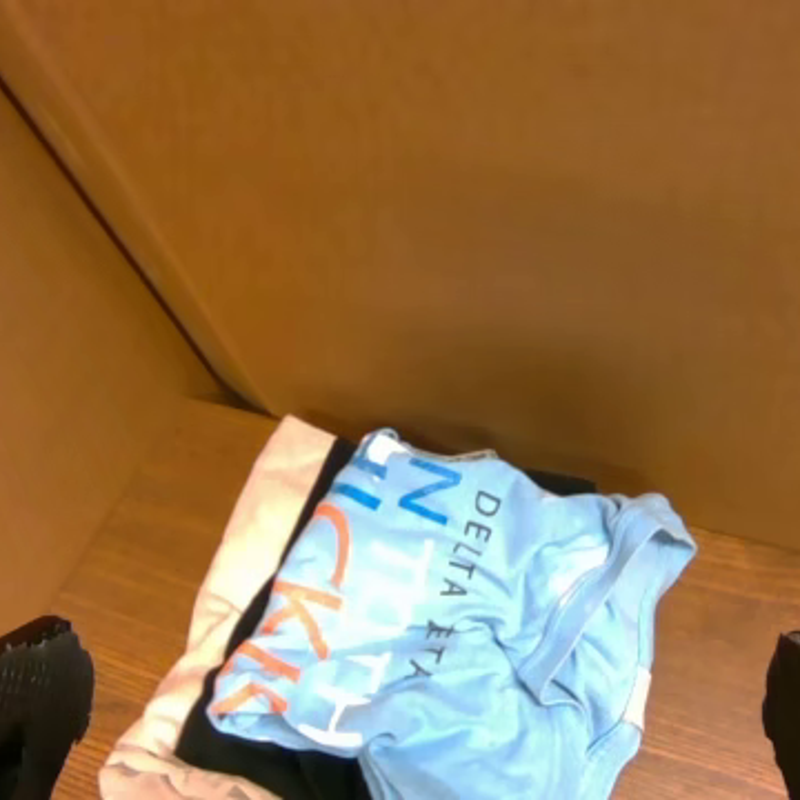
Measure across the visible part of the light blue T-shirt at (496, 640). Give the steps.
Physical size ≈ 21.2 cm
Edges: (276, 578), (648, 683)
Size in the image = √((648 - 276)² + (683 - 578)²) = 387 px
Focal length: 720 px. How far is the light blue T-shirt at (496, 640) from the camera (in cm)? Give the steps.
Distance = focal length · physical size / size in the image = 720 · 21.2 / 387 = 39.4 cm
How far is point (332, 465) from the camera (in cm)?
49.9
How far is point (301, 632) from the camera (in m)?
0.393
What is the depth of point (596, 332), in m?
0.376
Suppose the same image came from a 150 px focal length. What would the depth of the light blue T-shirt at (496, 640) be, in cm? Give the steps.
Distance = focal length · physical size / size in the image = 150 · 21.2 / 387 = 8.2 cm
